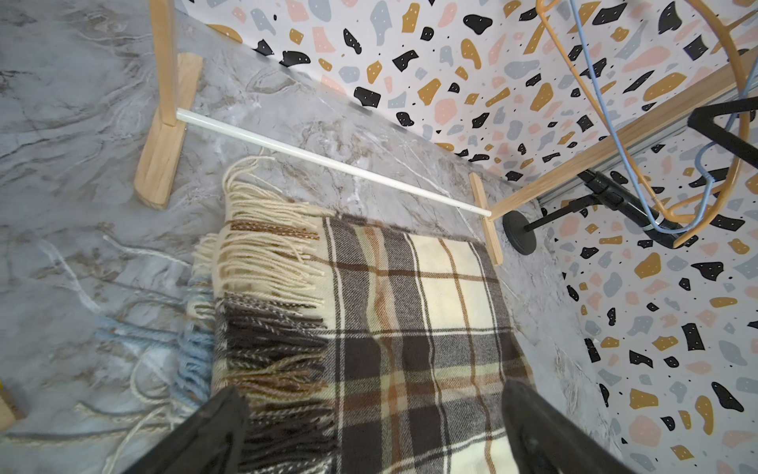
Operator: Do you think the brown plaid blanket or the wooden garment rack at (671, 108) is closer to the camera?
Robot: the brown plaid blanket
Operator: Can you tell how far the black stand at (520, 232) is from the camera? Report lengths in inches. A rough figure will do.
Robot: roughly 25 inches
